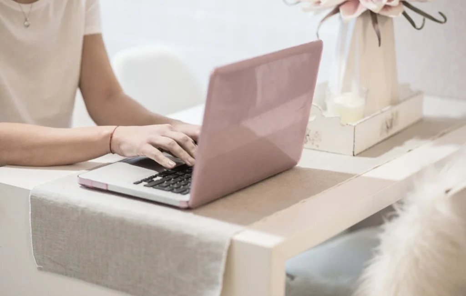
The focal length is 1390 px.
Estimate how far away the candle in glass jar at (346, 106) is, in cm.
248.4
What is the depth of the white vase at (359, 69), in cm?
252.1
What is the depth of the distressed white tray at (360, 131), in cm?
240.9
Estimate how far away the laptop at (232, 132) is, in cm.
211.1
